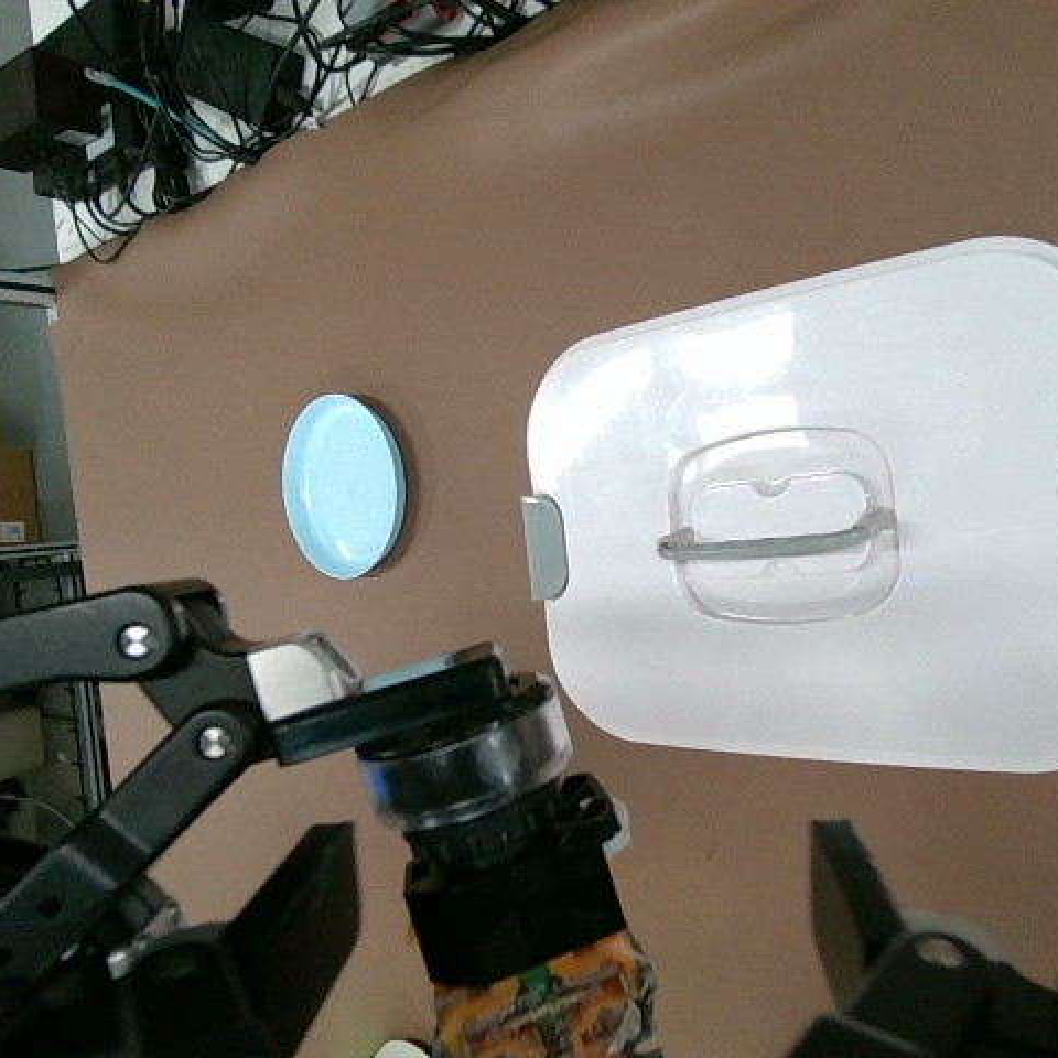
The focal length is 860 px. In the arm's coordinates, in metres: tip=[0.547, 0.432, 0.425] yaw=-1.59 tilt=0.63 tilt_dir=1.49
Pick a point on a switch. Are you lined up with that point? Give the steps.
Switch: at (510, 884)
Spot straight below the gripper: (966, 621)
Gap right in the picture ≈ -0.077 m
Gap up in the picture ≈ -0.055 m
Picture right, in the arm's axes = (cos(yaw), sin(yaw)) = (cos(-1.59), sin(-1.59)) = (-0.019, -1.000)
Picture up, in the arm's axes = (-sin(yaw), cos(yaw)) = (1.000, -0.019)
Move = gap right × picture right + gap up × picture up = -0.077 × (-0.019, -1.000) + (-0.055) × (1.000, -0.019) = (-0.054, 0.078) m
Target = tip + move = (0.547, 0.432) + (-0.054, 0.078) = (0.493, 0.510) m
Distance to move = √((-0.054)² + 0.078²) = 0.095 m
Lined up (within 0.02 m)? 0.095 ≥ 0.02, so no
